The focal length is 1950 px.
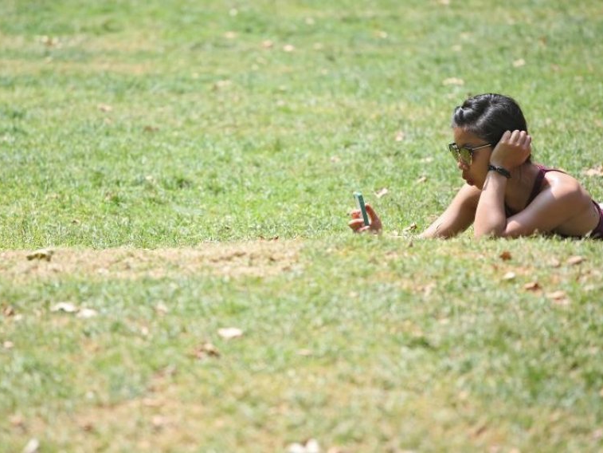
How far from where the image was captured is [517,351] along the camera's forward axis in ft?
30.6

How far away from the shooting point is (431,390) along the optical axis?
8.66 m

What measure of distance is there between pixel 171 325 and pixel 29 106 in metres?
14.3

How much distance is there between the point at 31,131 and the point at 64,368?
12.7 metres

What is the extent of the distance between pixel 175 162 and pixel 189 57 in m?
10.2

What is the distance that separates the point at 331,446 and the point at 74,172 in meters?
11.3

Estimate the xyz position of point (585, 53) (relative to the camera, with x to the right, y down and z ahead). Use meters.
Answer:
(4.00, -2.44, 27.50)

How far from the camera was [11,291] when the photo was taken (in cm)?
1110

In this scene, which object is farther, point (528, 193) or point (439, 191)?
point (439, 191)

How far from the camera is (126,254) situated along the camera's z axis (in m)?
12.8

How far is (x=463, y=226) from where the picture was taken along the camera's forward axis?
530 inches

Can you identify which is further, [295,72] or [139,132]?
[295,72]

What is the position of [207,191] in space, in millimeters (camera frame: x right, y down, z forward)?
(-877, -323, 18154)

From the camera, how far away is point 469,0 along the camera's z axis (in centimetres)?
3501

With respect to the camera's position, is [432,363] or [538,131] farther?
[538,131]

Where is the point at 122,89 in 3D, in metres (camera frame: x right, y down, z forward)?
(-2.37, -1.81, 25.77)

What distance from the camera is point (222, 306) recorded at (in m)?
10.3

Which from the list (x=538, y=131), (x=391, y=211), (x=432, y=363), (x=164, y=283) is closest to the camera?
(x=432, y=363)

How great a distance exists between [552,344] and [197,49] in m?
21.6

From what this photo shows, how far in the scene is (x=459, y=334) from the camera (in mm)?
9596

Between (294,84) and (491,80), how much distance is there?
8.99 ft

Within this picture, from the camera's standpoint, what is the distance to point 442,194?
1758cm

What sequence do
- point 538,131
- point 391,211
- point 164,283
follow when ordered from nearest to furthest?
point 164,283, point 391,211, point 538,131
